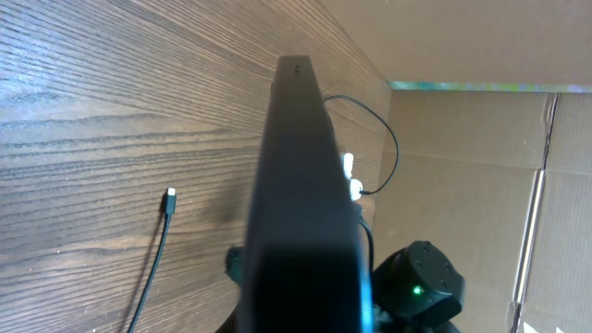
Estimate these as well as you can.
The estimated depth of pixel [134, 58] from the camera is 0.271m.
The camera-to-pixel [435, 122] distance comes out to 0.982m.
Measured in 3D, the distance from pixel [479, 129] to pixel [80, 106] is 1.005m.
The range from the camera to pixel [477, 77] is 0.828m.
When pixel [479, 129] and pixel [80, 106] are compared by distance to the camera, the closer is pixel [80, 106].
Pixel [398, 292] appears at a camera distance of 0.298m.
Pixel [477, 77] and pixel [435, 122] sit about 0.192m from each other.
